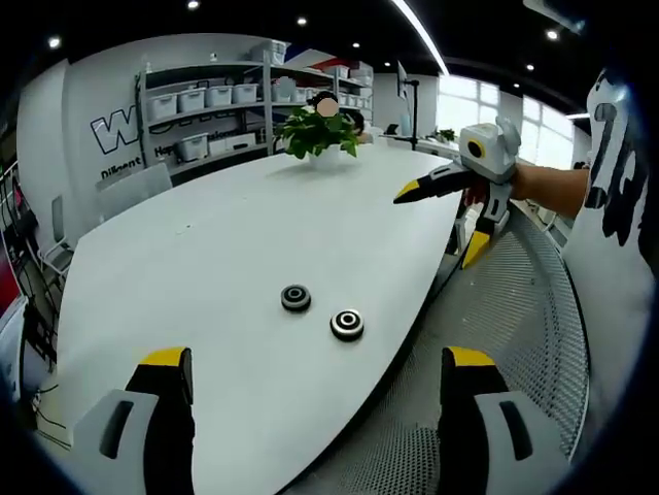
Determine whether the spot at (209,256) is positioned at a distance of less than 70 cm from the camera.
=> yes
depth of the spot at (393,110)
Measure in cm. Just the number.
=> 426.3
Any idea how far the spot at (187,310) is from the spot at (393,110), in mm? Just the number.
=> 5579
